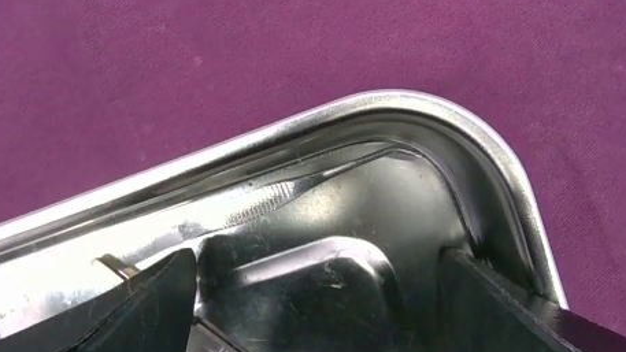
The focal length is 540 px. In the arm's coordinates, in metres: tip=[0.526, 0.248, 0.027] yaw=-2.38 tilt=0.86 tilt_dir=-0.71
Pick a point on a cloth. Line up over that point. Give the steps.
Cloth: at (88, 21)
Where the gripper would land: (320, 262)
Gap right in the picture ≈ -0.067 m
Gap up in the picture ≈ 0.070 m
Picture right, in the arm's axes = (cos(yaw), sin(yaw)) = (cos(-2.38), sin(-2.38)) = (-0.724, -0.690)
Picture up, in the arm's axes = (-sin(yaw), cos(yaw)) = (0.690, -0.724)
Move = gap right × picture right + gap up × picture up = -0.067 × (-0.724, -0.690) + 0.070 × (0.690, -0.724) = (0.097, -0.004) m
Goal = tip + move = (0.526, 0.248) + (0.097, -0.004) = (0.623, 0.244) m
Length of the move = √(0.097² + (-0.004)²) = 0.097 m
Lined up before moving (within 0.02 m)? 0.097 ≥ 0.02, so no
